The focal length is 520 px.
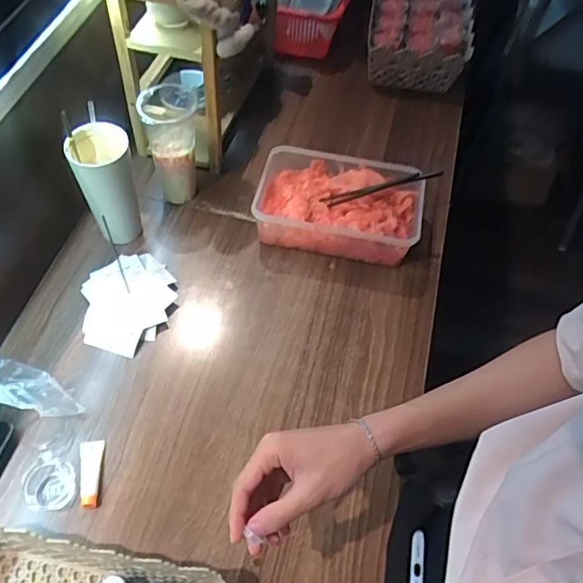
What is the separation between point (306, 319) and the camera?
2.579 feet

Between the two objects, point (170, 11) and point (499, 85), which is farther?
point (499, 85)

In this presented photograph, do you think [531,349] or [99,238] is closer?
[531,349]

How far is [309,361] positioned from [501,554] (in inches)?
16.65

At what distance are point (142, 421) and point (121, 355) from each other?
0.104 m

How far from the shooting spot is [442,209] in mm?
942

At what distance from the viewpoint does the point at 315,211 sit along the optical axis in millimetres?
836

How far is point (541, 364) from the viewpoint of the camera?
0.503m

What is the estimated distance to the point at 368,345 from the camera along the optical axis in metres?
0.771

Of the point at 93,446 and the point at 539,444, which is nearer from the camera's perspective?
the point at 539,444

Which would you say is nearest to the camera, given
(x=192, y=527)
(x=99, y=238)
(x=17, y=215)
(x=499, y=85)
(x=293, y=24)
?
(x=192, y=527)

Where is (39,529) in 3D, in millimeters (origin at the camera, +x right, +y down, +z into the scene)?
(-300, 283, 583)

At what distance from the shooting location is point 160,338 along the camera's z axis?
742 millimetres

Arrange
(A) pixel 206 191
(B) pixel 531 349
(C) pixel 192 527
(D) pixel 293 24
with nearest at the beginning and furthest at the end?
(B) pixel 531 349, (C) pixel 192 527, (A) pixel 206 191, (D) pixel 293 24

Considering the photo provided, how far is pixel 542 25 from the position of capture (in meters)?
1.747

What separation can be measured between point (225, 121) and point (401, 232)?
1.453 ft

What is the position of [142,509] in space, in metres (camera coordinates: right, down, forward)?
(-0.181, 0.266, 0.609)

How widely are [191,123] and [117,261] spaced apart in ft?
0.875

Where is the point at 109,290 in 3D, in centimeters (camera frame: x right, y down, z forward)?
(-27.2, -0.2, 76.3)

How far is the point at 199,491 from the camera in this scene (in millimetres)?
627

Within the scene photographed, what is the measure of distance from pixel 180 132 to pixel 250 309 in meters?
0.308

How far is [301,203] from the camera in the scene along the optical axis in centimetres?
83.4

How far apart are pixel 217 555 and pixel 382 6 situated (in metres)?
1.186
